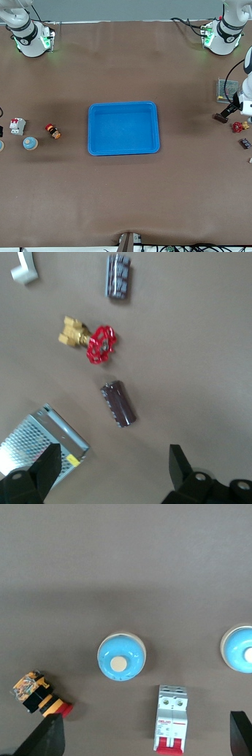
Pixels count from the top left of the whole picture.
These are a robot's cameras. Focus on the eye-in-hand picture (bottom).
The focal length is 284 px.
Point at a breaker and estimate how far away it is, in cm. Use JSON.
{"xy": [172, 729], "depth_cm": 33.4}
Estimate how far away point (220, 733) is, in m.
0.404
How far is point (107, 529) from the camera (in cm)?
36.0
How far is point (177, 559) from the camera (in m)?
0.366
